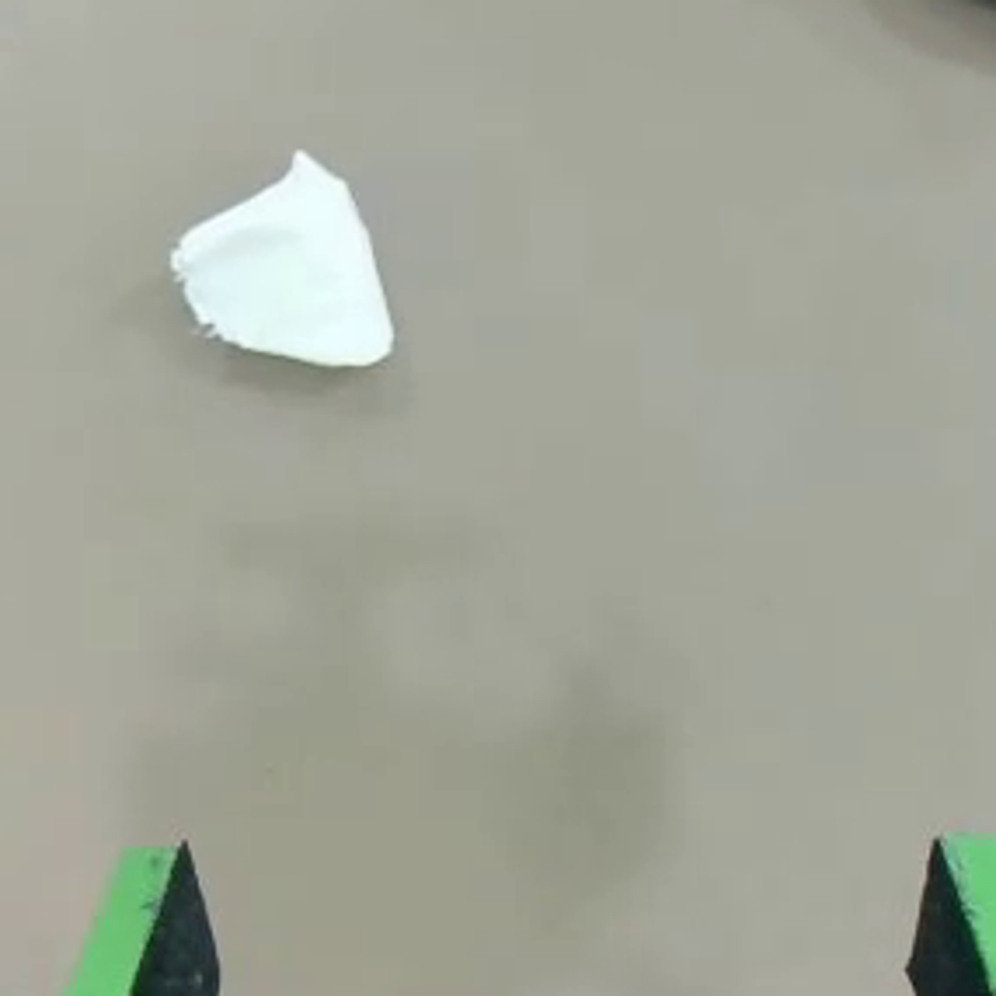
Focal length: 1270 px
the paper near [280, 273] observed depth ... 366 mm
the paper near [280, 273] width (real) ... 57 mm
